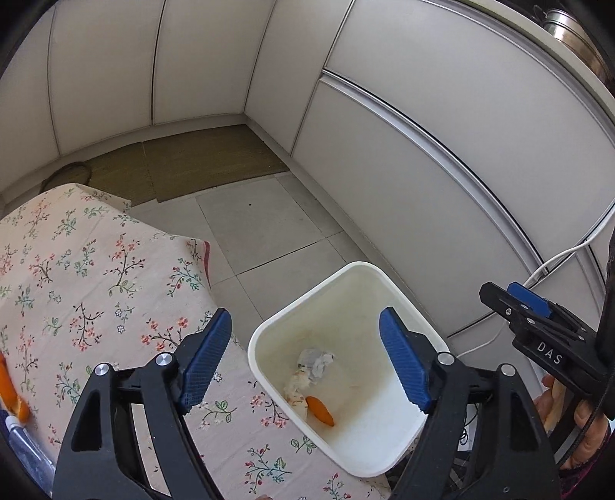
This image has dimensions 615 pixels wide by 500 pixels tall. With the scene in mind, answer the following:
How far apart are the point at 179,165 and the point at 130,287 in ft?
2.12

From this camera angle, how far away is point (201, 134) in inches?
32.62

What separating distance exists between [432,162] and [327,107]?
0.33 m

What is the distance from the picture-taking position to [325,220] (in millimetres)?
755

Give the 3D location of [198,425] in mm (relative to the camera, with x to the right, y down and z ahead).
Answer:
(-97, 155, 153)

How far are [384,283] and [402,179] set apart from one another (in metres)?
0.28

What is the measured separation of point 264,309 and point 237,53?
88.8 cm

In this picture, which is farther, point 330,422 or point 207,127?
point 207,127

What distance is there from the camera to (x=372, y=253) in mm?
672

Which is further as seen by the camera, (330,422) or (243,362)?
(330,422)

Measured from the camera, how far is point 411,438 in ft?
0.62

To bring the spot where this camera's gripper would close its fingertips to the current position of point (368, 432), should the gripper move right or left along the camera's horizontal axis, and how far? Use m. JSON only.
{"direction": "right", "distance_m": 0.092}

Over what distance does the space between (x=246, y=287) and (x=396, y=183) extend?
0.42m

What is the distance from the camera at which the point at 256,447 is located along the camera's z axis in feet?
0.51

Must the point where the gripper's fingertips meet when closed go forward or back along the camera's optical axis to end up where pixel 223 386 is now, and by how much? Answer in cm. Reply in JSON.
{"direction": "forward", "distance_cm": 5.3}

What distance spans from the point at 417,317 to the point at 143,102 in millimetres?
992

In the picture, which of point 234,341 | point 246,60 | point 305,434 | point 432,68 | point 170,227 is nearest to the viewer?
point 305,434

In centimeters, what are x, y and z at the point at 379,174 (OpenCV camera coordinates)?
(17.1, -18.3, 52.6)

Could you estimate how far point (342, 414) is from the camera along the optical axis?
0.38 m

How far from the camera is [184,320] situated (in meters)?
0.21

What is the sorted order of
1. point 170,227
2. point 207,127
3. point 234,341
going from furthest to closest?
point 207,127 → point 170,227 → point 234,341

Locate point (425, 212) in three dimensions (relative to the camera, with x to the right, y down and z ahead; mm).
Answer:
(257, -85, 466)

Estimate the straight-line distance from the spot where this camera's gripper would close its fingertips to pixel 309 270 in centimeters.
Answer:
49.2

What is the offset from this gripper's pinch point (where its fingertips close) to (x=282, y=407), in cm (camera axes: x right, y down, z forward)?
(-2.3, 11.0, 5.6)

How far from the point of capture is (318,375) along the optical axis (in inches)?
17.12

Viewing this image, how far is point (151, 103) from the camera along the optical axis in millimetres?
584

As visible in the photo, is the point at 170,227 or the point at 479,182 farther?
the point at 170,227
